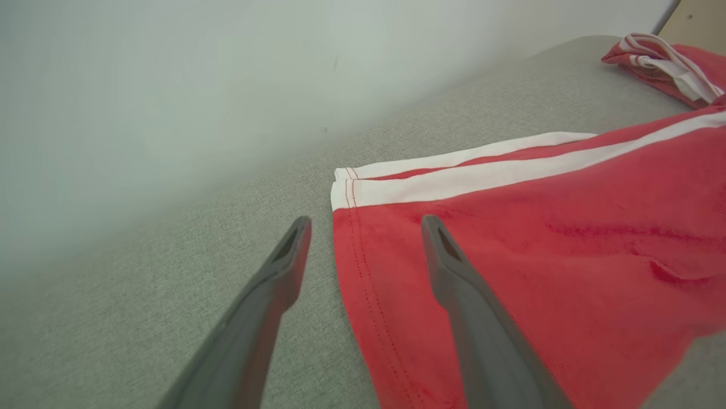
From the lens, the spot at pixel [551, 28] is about 0.548 metres away.
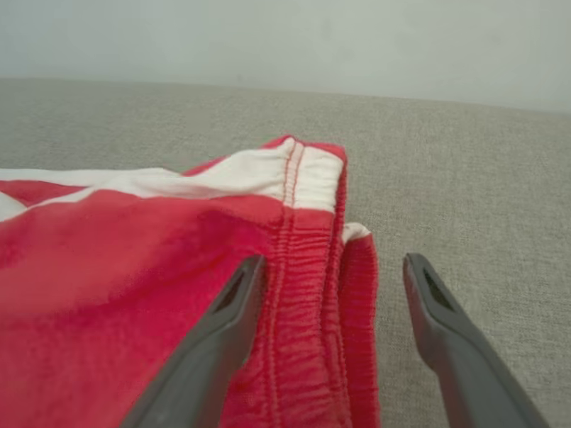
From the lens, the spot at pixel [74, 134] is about 0.281 metres away.
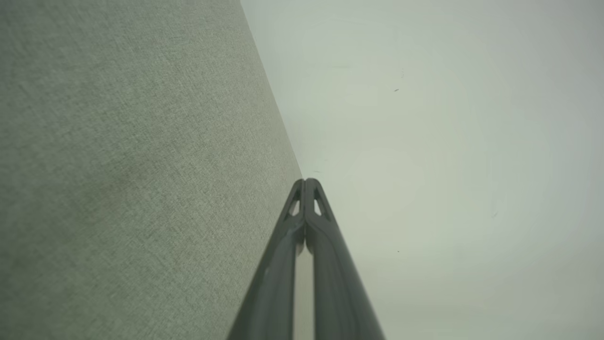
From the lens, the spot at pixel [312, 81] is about 0.474 metres away.
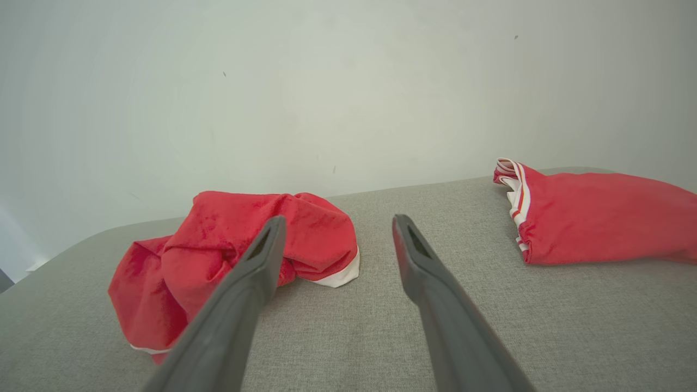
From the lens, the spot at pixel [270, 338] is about 0.226 metres away.
